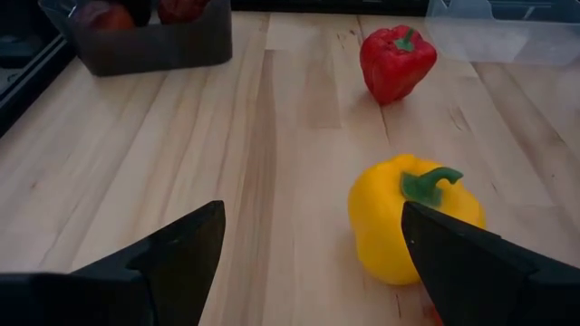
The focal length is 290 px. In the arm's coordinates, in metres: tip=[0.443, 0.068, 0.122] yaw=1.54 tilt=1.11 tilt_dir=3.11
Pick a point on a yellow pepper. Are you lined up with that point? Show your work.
Yellow pepper: at (403, 179)
Where the gripper would land, going straight down: (307, 314)
Offset right in the image ≈ 0.054 m
Offset up in the image ≈ 0.051 m
Image right, in the arm's axes = (cos(yaw), sin(yaw)) = (cos(1.54), sin(1.54)) = (0.031, 1.000)
Image up, in the arm's axes = (-sin(yaw), cos(yaw)) = (-1.000, 0.031)
Move = offset right · image right + offset up · image up = 0.054 · (0.031, 1.000) + 0.051 · (-1.000, 0.031) = (-0.049, 0.056) m
Target = tip + move = (0.443, 0.068) + (-0.049, 0.056) = (0.394, 0.124) m
Distance to move = √((-0.049)² + 0.056²) = 0.074 m
Lined up (within 0.02 m)? 0.074 ≥ 0.02, so no
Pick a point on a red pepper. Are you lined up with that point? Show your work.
Red pepper: at (397, 54)
Where the gripper would land, going straight down: (307, 314)
Offset right in the image ≈ 0.090 m
Offset up in the image ≈ 0.206 m
Image right, in the arm's axes = (cos(yaw), sin(yaw)) = (cos(1.54), sin(1.54)) = (0.031, 1.000)
Image up, in the arm's axes = (-sin(yaw), cos(yaw)) = (-1.000, 0.031)
Move = offset right · image right + offset up · image up = 0.090 · (0.031, 1.000) + 0.206 · (-1.000, 0.031) = (-0.203, 0.096) m
Target = tip + move = (0.443, 0.068) + (-0.203, 0.096) = (0.240, 0.164) m
Distance to move = √((-0.203)² + 0.096²) = 0.225 m
Lined up (within 0.02 m)? 0.225 ≥ 0.02, so no
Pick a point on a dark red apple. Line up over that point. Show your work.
Dark red apple: at (101, 14)
Where the gripper would land, going straight down: (307, 314)
Offset right in the image ≈ -0.222 m
Offset up in the image ≈ 0.282 m
Image right, in the arm's axes = (cos(yaw), sin(yaw)) = (cos(1.54), sin(1.54)) = (0.031, 1.000)
Image up, in the arm's axes = (-sin(yaw), cos(yaw)) = (-1.000, 0.031)
Move = offset right · image right + offset up · image up = -0.222 · (0.031, 1.000) + 0.282 · (-1.000, 0.031) = (-0.289, -0.213) m
Target = tip + move = (0.443, 0.068) + (-0.289, -0.213) = (0.154, -0.145) m
Distance to move = √((-0.289)² + (-0.213)²) = 0.359 m
Lined up before the move (within 0.02 m)? 0.359 ≥ 0.02, so no
